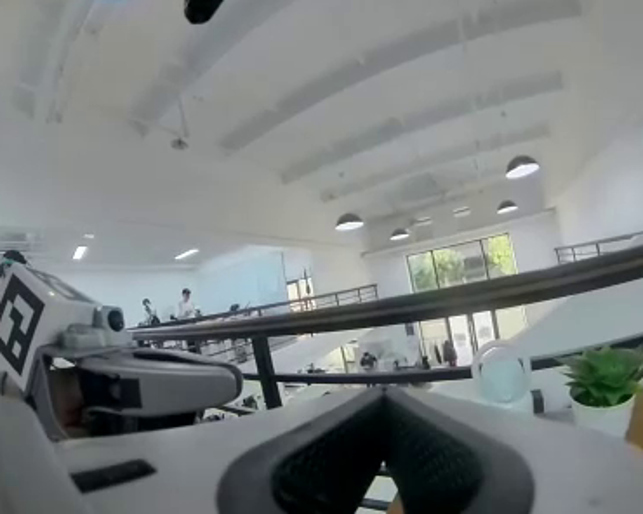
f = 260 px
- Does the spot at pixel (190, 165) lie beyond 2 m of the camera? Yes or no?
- yes
